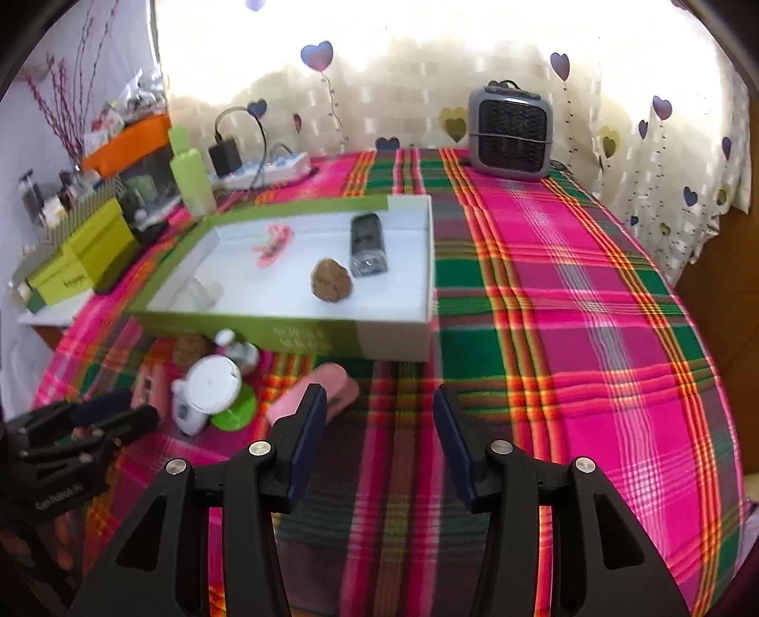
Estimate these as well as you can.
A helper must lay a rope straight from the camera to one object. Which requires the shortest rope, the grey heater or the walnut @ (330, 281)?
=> the walnut
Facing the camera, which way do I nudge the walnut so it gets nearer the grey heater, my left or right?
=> left
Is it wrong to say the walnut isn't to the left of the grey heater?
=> yes
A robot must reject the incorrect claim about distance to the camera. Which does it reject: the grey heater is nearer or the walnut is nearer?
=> the grey heater is nearer
